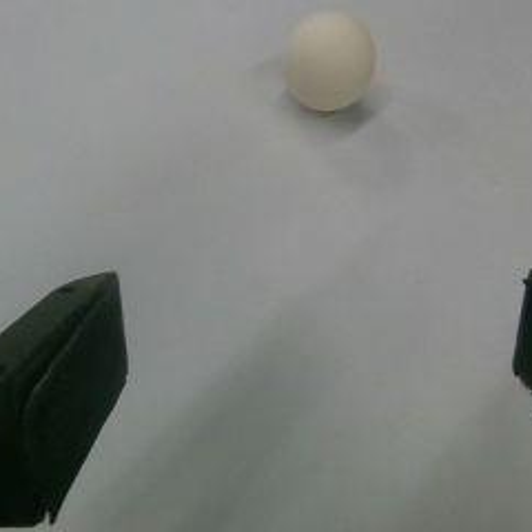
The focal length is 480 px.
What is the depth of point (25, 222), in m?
0.18
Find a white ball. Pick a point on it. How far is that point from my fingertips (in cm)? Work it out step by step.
Where the fingertips would meet: pixel (314, 298), depth ≈ 11.4 cm
White ball: pixel (329, 47), depth ≈ 18.7 cm
Forward = object depth - fingertip depth = 18.7 - 11.4 = 7.3 cm
Right of the fingertips ≈ 1.2 cm
Down from the fingertips ≈ -9.3 cm
Total distance = √(forward² + right² + down²) = √(7.3² + 1.2² + (-9.3)²) = 11.9 cm
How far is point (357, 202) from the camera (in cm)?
19.2
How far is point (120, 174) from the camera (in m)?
0.19
